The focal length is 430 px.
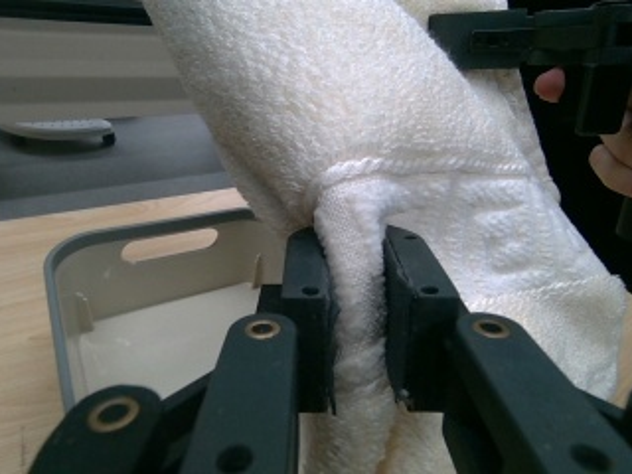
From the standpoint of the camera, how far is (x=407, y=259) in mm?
89

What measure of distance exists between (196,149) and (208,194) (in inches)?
58.03

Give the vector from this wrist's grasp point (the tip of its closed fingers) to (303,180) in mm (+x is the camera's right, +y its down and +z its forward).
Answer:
(-11, -21, -13)

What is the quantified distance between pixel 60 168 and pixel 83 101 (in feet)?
1.480

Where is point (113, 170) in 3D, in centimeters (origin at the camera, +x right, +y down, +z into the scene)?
(-80.2, -26.2, 167.6)

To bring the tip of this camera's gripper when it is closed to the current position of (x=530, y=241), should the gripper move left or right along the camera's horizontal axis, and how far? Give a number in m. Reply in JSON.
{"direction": "right", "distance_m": 0.057}

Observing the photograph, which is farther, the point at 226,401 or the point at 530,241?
the point at 530,241

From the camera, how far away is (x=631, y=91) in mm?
195

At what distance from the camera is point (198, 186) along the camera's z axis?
1.684m

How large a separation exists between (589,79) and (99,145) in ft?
6.487

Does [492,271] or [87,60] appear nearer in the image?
[492,271]

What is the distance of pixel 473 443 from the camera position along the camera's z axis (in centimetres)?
6.8

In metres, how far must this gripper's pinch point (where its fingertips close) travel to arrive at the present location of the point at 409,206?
0.024

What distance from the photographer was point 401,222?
11.4cm

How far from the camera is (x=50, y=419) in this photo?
29.6 cm

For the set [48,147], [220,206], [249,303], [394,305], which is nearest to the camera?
[394,305]

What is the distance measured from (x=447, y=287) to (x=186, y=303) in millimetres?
359

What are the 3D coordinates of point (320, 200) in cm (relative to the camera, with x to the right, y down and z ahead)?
(0.1, -0.8, 9.9)

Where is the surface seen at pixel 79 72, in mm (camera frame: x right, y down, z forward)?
(-696, -486, 1243)

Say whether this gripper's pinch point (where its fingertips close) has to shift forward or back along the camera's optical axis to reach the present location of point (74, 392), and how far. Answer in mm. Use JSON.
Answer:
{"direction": "forward", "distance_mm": 113}

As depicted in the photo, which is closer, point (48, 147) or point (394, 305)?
point (394, 305)

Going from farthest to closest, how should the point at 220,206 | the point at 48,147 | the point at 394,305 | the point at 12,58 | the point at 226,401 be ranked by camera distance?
the point at 48,147, the point at 12,58, the point at 220,206, the point at 394,305, the point at 226,401

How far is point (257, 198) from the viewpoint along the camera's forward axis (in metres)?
0.117

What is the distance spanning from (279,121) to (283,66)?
0.015 meters

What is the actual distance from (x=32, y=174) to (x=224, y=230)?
60.02 inches

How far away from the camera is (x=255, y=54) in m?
0.101

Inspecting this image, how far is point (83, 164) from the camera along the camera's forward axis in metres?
1.675
